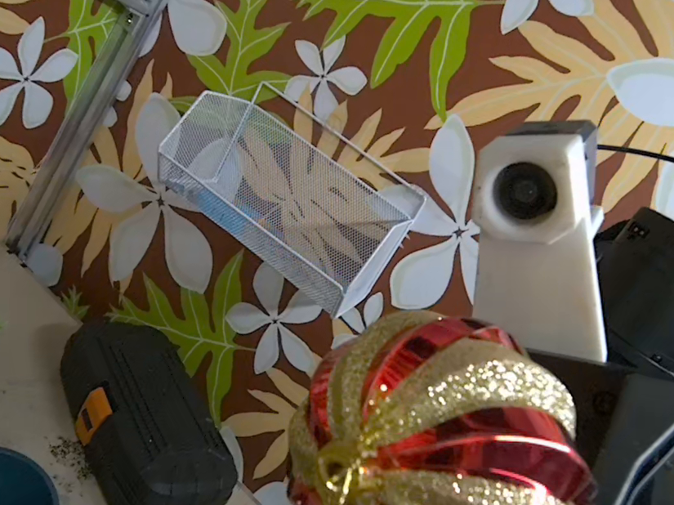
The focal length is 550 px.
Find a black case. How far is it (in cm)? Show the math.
Position in the image: (156, 452)
Edge pixels: (84, 450), (201, 394)
Size in the image = sqrt((201 - 84)^2 + (450 - 394)^2) = 130 px
Real size: about 14.8 cm
Distance from the camera = focal length * real size / size in the image = 550 * 14.8 / 130 = 62.6 cm
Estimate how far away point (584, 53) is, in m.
0.592
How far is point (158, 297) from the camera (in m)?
0.809
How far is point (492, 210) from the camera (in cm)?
19.5
